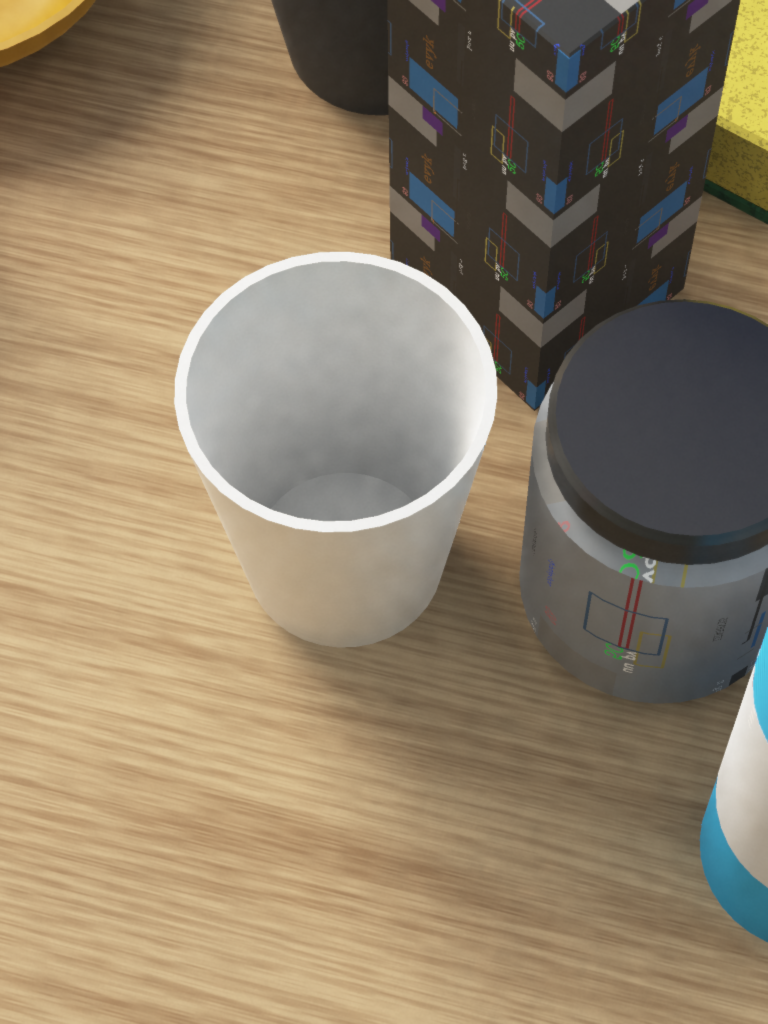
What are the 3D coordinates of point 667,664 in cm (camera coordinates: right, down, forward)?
(7.9, 4.3, 65.5)

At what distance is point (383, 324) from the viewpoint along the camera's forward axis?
2.148 feet

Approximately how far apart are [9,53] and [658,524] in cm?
29.1

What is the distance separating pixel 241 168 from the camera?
2.541 ft

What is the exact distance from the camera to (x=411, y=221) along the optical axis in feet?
2.33

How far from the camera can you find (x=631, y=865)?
0.67m

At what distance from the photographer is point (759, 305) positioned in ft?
2.46

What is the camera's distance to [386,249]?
0.76 m

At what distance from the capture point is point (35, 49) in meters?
0.77

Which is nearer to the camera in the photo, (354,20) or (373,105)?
(354,20)

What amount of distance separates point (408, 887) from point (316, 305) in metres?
0.17

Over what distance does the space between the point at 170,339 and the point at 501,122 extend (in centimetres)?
16.4

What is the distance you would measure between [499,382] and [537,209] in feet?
0.35

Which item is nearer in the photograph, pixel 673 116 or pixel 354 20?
pixel 673 116

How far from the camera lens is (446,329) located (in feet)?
2.09

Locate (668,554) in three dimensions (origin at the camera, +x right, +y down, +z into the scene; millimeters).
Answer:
(73, 11, 601)

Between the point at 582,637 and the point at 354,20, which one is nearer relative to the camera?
the point at 582,637
